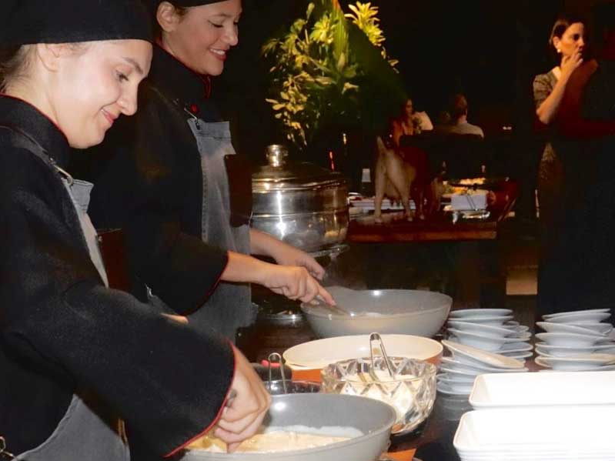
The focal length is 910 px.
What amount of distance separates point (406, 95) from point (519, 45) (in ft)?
23.5

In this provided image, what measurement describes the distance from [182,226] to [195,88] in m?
0.39

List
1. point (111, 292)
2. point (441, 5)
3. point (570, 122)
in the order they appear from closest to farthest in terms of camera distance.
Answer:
point (111, 292), point (570, 122), point (441, 5)

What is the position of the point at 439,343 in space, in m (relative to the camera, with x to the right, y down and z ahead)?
(0.27, 0.23, 1.85)

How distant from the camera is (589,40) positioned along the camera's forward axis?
4.06 meters

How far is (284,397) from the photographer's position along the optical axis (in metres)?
1.39

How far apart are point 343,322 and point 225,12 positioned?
88cm

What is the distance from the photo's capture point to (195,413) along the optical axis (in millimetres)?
1174

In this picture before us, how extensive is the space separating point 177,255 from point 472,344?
757 millimetres

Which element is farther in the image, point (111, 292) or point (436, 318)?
point (436, 318)

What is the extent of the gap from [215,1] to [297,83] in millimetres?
2483

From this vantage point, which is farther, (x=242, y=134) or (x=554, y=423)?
(x=242, y=134)

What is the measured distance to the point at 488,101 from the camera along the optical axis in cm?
1247

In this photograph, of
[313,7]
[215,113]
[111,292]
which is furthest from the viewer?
[313,7]

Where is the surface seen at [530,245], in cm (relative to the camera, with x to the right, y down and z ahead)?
(223, 15, 912)

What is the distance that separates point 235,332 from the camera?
2584mm

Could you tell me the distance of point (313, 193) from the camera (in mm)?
3178

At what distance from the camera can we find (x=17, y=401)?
4.11 ft

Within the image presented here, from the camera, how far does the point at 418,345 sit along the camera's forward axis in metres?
1.88

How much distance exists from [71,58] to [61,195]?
0.20 m

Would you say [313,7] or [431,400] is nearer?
[431,400]

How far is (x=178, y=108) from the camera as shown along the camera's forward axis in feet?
8.00

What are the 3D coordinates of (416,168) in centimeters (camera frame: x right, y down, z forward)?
(55, -32, 461)
